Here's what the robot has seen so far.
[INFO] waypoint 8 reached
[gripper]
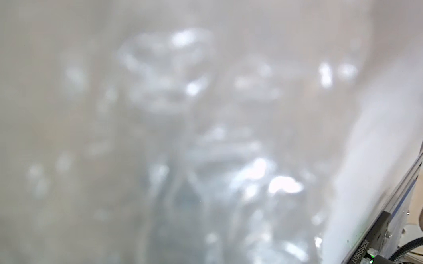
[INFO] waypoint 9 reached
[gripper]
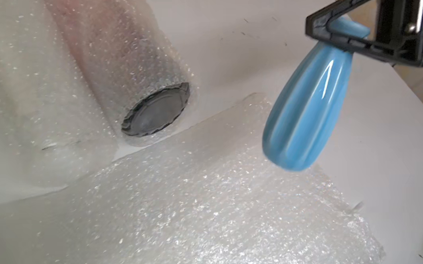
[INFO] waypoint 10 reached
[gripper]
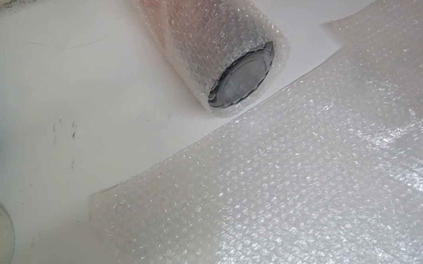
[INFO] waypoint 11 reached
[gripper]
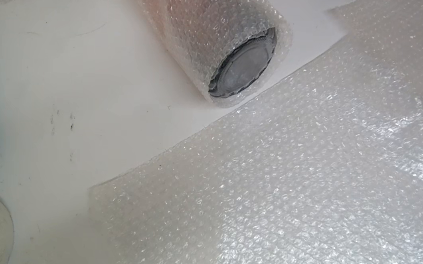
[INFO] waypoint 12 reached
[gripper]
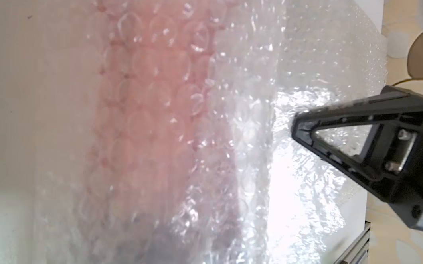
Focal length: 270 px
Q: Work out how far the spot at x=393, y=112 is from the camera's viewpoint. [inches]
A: Approx. 7.6 inches.
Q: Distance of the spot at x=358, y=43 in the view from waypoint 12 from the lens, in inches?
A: Approx. 20.0 inches.
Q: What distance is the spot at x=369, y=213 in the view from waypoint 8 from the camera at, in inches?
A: Approx. 12.9 inches.
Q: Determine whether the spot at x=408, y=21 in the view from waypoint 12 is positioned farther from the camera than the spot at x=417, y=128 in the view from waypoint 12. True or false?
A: True.
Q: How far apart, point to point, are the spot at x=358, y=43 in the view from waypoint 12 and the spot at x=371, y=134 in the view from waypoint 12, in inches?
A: Approx. 14.2 inches.
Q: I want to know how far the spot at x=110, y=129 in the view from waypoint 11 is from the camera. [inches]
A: Approx. 13.4 inches.
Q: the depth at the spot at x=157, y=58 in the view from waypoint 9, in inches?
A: Approx. 11.7 inches.
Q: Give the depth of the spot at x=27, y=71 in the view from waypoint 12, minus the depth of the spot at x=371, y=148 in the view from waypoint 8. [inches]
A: -4.8 inches.
